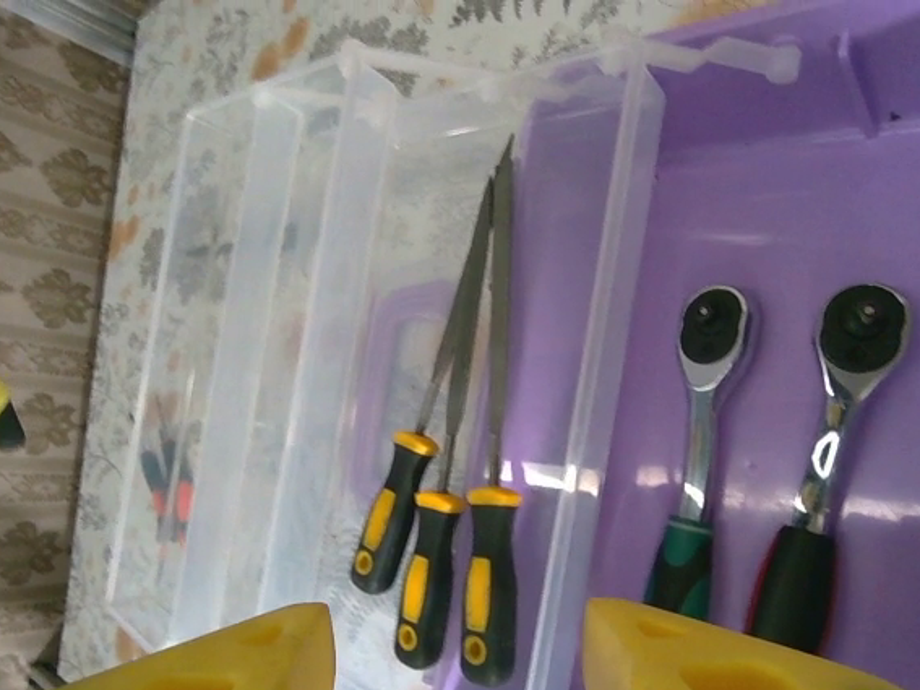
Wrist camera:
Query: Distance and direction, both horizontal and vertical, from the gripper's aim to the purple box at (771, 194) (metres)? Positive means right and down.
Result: (0.12, -0.04)
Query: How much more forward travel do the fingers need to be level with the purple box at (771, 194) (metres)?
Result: 0.18
